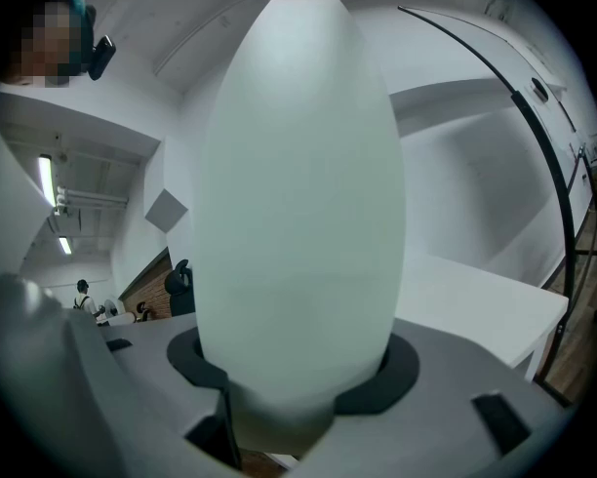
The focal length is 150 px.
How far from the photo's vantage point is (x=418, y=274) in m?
0.555

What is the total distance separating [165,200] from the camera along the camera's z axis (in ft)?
2.407

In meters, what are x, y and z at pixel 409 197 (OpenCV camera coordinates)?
(0.539, -0.196, 0.606)

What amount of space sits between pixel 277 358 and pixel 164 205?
116.3 centimetres

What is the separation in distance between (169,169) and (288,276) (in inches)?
47.46

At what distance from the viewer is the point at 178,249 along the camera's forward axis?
86.7cm

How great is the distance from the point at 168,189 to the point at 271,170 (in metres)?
1.072

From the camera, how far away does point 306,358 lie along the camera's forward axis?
0.174 ft

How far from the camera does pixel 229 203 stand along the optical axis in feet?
0.158

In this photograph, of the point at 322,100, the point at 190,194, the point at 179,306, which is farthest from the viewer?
the point at 190,194

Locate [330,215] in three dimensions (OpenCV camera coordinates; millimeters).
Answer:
(11, -8, 49)

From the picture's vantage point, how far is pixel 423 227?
0.587 m

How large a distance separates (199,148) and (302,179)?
4.059 feet

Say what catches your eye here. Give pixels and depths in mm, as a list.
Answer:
- folder [298,212]: 48 mm

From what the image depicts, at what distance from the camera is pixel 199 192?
1.91 inches

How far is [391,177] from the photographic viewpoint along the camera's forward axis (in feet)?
0.160

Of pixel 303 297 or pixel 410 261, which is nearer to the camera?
pixel 303 297

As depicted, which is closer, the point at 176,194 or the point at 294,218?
the point at 294,218
